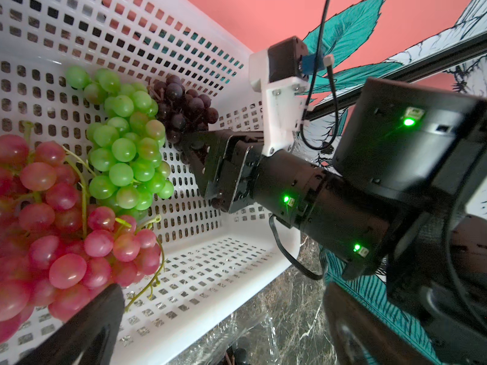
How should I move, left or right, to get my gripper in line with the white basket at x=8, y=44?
left
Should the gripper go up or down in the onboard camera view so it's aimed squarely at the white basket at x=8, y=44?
up
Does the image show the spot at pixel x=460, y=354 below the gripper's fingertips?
yes
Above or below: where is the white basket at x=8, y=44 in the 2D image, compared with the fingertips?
above
